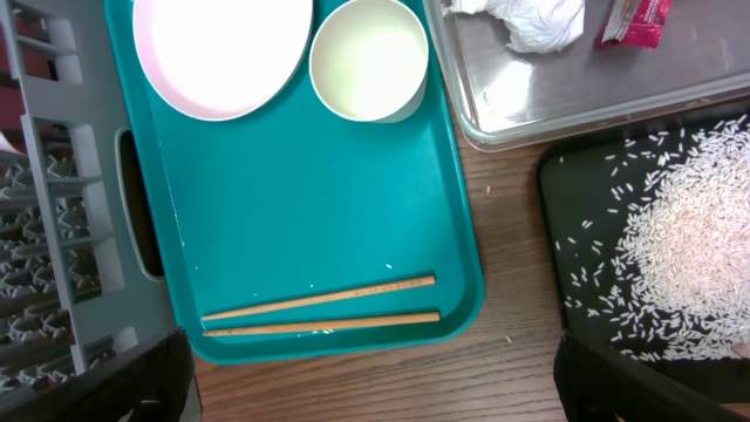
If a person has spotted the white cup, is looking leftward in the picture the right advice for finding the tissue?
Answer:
no
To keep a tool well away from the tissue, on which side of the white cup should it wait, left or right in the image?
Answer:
left
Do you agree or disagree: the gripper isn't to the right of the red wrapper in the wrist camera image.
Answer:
agree
